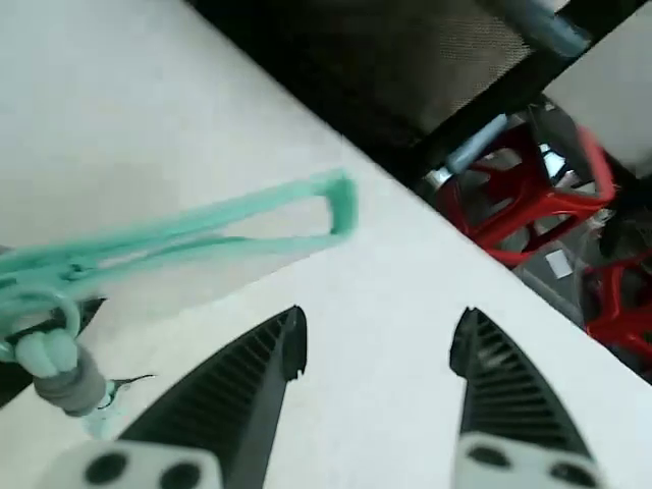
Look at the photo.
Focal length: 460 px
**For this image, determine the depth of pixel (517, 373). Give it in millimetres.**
around 103 millimetres

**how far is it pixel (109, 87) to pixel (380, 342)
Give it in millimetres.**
around 321 millimetres

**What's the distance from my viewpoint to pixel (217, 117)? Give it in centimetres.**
around 41.9 centimetres

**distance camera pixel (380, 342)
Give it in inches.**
around 16.8 inches

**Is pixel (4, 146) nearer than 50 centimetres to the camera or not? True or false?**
true

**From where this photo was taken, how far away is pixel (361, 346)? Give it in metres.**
around 0.415 metres

